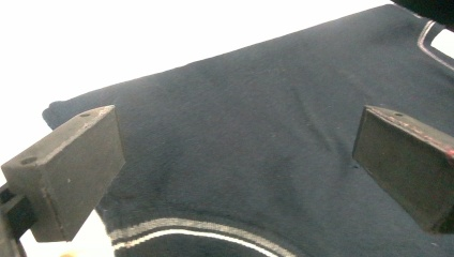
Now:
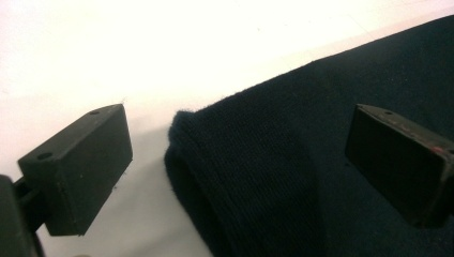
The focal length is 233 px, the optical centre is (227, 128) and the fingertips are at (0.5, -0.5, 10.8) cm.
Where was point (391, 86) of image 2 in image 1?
[268, 74]
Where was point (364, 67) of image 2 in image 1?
[238, 63]
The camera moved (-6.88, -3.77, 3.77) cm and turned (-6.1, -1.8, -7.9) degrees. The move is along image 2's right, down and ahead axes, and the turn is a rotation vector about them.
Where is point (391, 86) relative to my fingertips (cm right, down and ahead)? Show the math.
Match in image 1: (268, 74)
Lens distortion: small
With the camera's turn undone = (268, 74) rotated by (6.1, 1.8, 7.9) degrees = (286, 54)
Parallax in x = 286 − 391 = -105 px
Pixels from centre = 286 − 227 = 59 px
Depth = (focal length × move right − pixels from centre × move ahead) ÷ parallax = (233 × (-6.88) − 59 × 3.77) ÷ (-105) = (-1603.04 − 222.43) ÷ (-105) = -1825.47 ÷ (-105) = 17.4 cm
Right of the camera = (x − centre x) × depth ÷ focal length = (391 − 227) × 17.4 ÷ 233 = 12.2 cm
Down from the camera = (y − centre y) × depth ÷ focal length = (86 − 128) × 17.4 ÷ 233 = -3.1 cm
From the fingertips = (right, down, depth) − fingertips = (12.2, -3.1, 17.4) − (0.5, -0.5, 10.8) = (11.7, -2.6, 6.6) cm
Is that point where the fingertips would close? no
